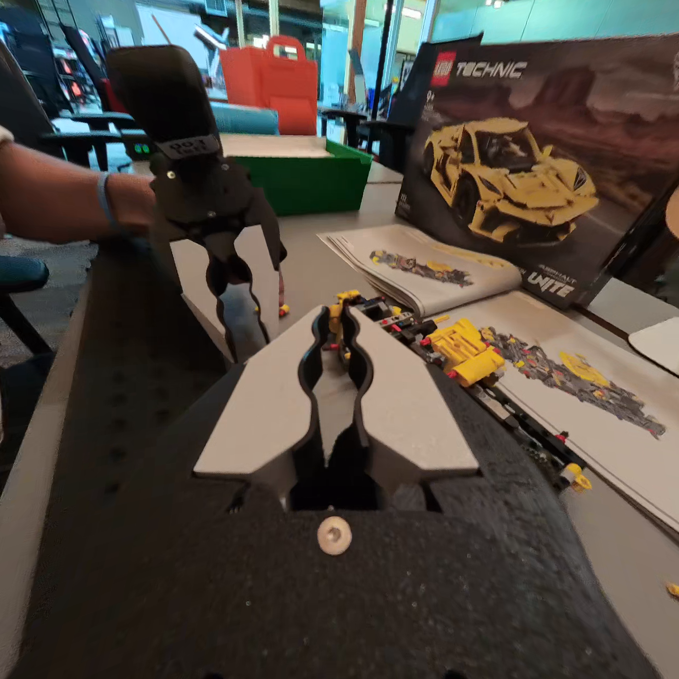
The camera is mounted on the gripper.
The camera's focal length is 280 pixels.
[INFO] camera-to-pixel column 188, row 1 distance (millimeters): 4443
[INFO] pixel column 475, row 282 / pixel column 644, row 471 distance (millimeters): 239
[INFO] point-to-point distance pixel column 188, row 1–pixel column 166, row 104 (millimeters): 7069
[INFO] distance from camera to pixel column 405, row 442 (millimeters): 70
[INFO] pixel column 34, row 279 camera depth (millimeters): 366
[INFO] pixel column 289, row 453 depth from viewpoint (millimeters): 68
